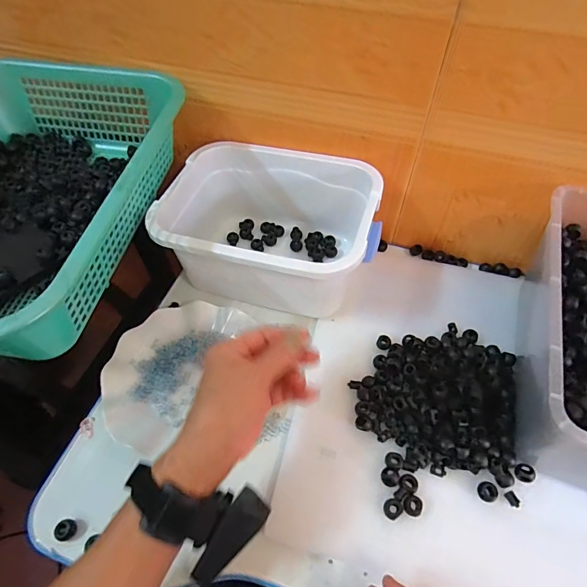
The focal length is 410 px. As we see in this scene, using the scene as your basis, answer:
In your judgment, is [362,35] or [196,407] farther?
[362,35]

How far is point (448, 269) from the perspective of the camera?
22.32 inches

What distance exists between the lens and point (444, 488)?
0.392 m

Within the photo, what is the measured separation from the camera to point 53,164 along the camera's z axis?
1.734 ft

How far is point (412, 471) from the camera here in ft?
1.307

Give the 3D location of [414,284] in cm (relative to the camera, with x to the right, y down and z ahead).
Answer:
(16.3, -1.2, 54.6)

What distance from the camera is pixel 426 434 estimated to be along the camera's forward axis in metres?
0.405

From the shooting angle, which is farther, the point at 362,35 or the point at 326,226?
the point at 326,226

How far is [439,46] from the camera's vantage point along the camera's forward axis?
39.2cm

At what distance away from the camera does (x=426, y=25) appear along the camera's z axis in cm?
38.2

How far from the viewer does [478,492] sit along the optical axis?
0.390 metres

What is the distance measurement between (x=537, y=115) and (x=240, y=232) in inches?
15.28

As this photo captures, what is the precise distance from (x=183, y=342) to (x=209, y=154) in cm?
25.1

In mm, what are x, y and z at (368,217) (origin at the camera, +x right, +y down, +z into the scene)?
(84, -84, 451)

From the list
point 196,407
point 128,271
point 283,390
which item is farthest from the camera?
point 128,271

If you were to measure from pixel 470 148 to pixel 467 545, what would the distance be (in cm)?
40.7

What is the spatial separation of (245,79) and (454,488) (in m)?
0.515

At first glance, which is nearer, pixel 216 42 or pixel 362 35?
pixel 362 35

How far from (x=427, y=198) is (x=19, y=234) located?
1.583 ft

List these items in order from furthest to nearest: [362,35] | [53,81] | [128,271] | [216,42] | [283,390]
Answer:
[128,271] → [53,81] → [216,42] → [362,35] → [283,390]

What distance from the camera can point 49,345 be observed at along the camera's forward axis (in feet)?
1.130

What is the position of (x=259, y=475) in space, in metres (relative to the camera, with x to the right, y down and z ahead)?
(-0.034, 0.185, 0.411)

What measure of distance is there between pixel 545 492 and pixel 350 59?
47.8 cm
